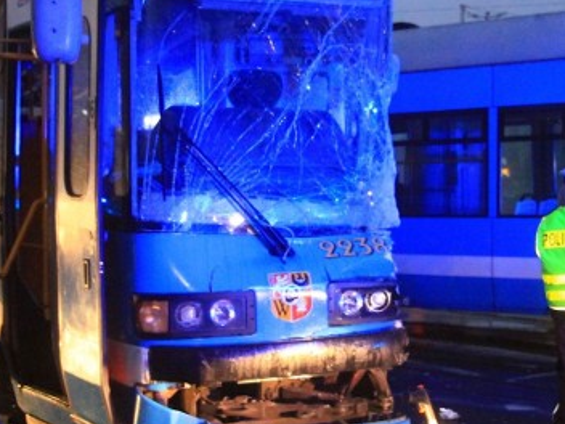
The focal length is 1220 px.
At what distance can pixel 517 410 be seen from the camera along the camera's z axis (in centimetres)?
918

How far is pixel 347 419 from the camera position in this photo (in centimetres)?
589

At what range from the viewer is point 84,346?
5.96m

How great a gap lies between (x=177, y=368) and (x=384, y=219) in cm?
136

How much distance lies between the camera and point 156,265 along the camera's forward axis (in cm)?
555

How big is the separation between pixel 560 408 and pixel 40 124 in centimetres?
356

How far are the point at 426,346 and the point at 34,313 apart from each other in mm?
6751

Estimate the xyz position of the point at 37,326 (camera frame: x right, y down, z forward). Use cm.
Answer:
(-138, 65, 712)

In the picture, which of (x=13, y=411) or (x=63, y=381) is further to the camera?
(x=13, y=411)

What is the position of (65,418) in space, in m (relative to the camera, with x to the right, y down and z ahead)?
(-1.11, 1.06, 6.45)

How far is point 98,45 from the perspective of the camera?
576cm

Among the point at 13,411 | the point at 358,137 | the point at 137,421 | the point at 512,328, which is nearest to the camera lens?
the point at 137,421

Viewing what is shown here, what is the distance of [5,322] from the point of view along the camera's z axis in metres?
7.26

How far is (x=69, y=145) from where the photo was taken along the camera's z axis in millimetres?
6059

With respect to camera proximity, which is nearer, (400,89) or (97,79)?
(97,79)

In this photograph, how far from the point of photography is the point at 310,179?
5.99m

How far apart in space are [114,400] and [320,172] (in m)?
1.46

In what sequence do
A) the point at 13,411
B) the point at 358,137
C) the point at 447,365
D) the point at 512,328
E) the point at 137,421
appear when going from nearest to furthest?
the point at 137,421 → the point at 358,137 → the point at 13,411 → the point at 447,365 → the point at 512,328

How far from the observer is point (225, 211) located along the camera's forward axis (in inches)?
226

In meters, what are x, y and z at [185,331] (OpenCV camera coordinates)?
(-0.43, 0.53, 5.52)

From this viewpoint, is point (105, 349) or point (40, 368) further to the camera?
point (40, 368)

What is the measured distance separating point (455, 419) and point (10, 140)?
12.6 ft

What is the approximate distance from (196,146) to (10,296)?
2008 mm
